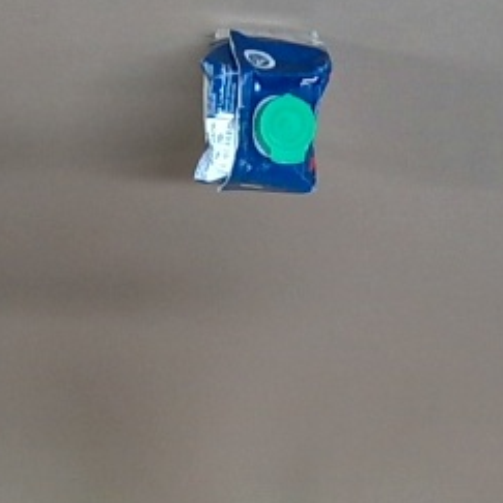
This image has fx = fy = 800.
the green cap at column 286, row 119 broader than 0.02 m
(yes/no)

Yes

